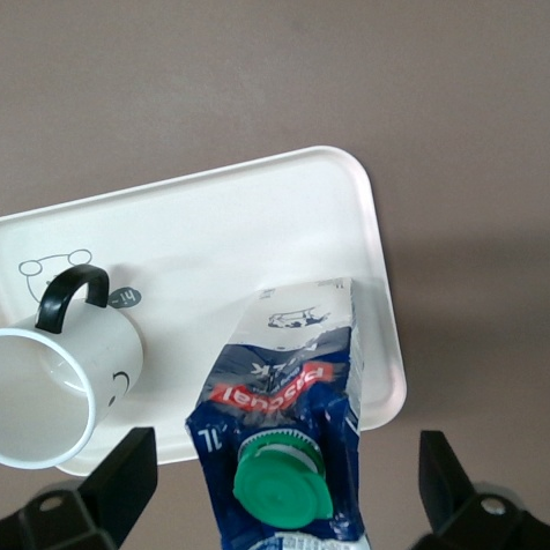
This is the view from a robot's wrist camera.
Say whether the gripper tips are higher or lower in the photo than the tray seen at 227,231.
In the photo, the gripper tips appear lower than the tray seen at 227,231.
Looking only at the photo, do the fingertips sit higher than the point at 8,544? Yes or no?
Yes.
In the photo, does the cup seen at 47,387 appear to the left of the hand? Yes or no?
Yes.
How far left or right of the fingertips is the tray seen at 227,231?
About 5.8 centimeters to the left.
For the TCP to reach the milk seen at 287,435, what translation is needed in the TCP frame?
0.1 centimeters to the left, 0.6 centimeters up and 0.6 centimeters back from the fingertips.
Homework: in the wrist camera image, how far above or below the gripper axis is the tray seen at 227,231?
That's 7.5 centimeters up, gripper frame.
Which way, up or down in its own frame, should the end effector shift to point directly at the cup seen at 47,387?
For pointing at the cup seen at 47,387, the required vertical shift in the gripper's frame is down.
